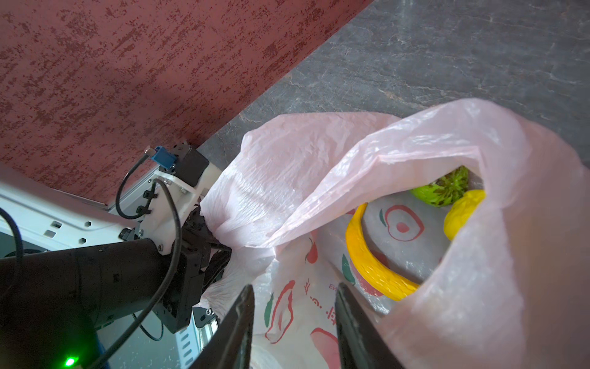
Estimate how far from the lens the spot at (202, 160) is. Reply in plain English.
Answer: The z-distance from the camera to the spot at (202, 160) is 8.1 inches.
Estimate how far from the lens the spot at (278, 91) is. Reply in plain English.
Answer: The z-distance from the camera to the spot at (278, 91) is 19.7 inches.
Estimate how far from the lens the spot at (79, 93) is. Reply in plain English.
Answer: The z-distance from the camera to the spot at (79, 93) is 15.5 inches.
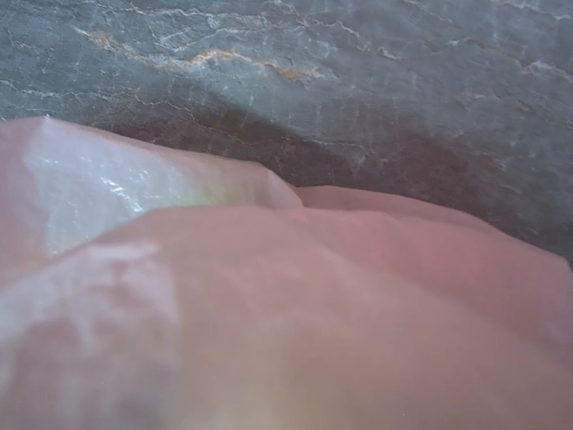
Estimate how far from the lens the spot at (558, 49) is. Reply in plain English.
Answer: The z-distance from the camera to the spot at (558, 49) is 7.5 inches.
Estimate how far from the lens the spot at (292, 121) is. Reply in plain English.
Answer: The z-distance from the camera to the spot at (292, 121) is 7.4 inches.
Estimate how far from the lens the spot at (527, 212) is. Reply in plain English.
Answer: The z-distance from the camera to the spot at (527, 212) is 7.0 inches.
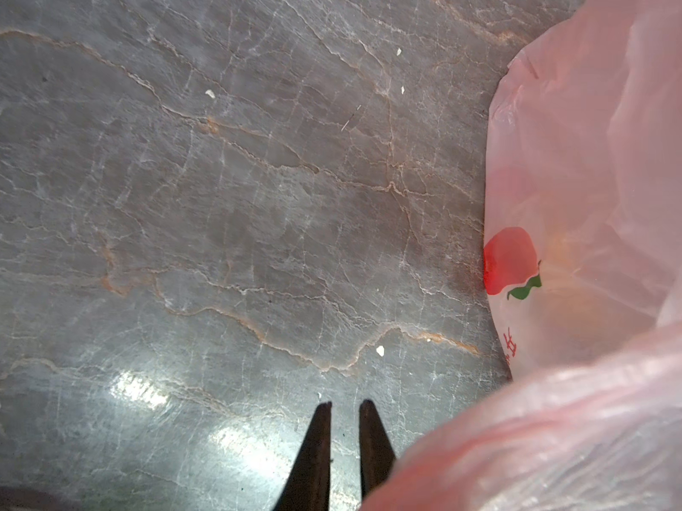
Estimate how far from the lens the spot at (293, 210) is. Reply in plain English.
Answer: The z-distance from the camera to the spot at (293, 210) is 7.4 inches.
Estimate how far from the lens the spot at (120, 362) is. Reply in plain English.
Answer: The z-distance from the camera to the spot at (120, 362) is 6.1 inches.
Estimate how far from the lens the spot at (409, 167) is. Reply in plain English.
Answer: The z-distance from the camera to the spot at (409, 167) is 8.5 inches.
